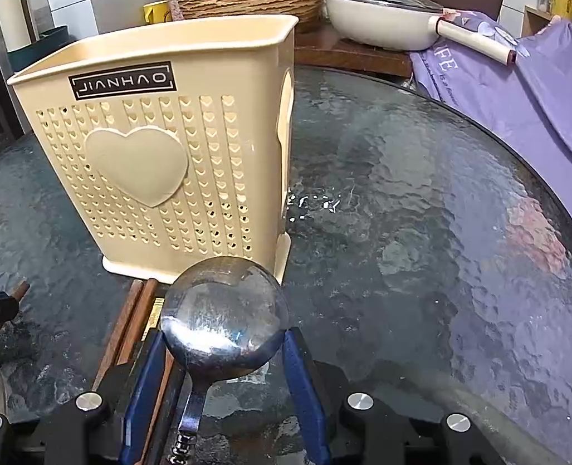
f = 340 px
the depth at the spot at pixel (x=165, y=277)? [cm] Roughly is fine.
That's 22 centimetres.

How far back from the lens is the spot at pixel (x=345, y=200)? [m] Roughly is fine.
The camera is 0.29 metres from the spot at pixel (x=345, y=200).

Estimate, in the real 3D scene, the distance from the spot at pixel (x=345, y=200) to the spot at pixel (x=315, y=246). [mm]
Somewhere around 62 millimetres.

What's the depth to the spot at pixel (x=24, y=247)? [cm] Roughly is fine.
25 centimetres or so.

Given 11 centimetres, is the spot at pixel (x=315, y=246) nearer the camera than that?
No

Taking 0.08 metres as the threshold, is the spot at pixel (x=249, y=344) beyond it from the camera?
Yes

